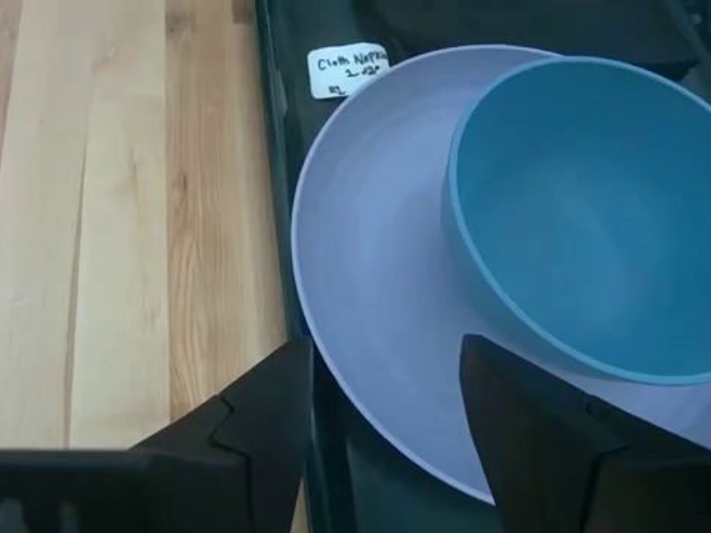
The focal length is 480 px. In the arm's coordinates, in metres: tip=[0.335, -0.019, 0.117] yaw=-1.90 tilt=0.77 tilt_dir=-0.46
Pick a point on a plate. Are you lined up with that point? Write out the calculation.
Plate: pixel (369, 298)
Going straight down, the gripper lands at: (330, 414)
Error right in the image ≈ 0.019 m
Error up in the image ≈ 0.057 m
Image right, in the arm's axes = (cos(yaw), sin(yaw)) = (cos(-1.90), sin(-1.90)) = (-0.323, -0.946)
Image up, in the arm's axes = (-sin(yaw), cos(yaw)) = (0.946, -0.323)
Move = error right · image right + error up · image up = 0.019 · (-0.323, -0.946) + 0.057 · (0.946, -0.323) = (0.048, -0.036) m
Target = tip + move = (0.335, -0.019) + (0.048, -0.036) = (0.383, -0.055) m
Distance to move = √(0.048² + (-0.036)²) = 0.060 m
Lined up (within 0.02 m)? 0.060 ≥ 0.02, so no
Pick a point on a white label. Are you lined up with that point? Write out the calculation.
White label: pixel (347, 67)
Going straight down, the gripper lands at: (330, 414)
Error right in the image ≈ 0.008 m
Error up in the image ≈ 0.213 m
Image right, in the arm's axes = (cos(yaw), sin(yaw)) = (cos(-1.90), sin(-1.90)) = (-0.323, -0.946)
Image up, in the arm's axes = (-sin(yaw), cos(yaw)) = (0.946, -0.323)
Move = error right · image right + error up · image up = 0.008 · (-0.323, -0.946) + 0.213 · (0.946, -0.323) = (0.199, -0.076) m
Target = tip + move = (0.335, -0.019) + (0.199, -0.076) = (0.534, -0.095) m
Distance to move = √(0.199² + (-0.076)²) = 0.213 m
Lined up (within 0.02 m)? 0.213 ≥ 0.02, so no
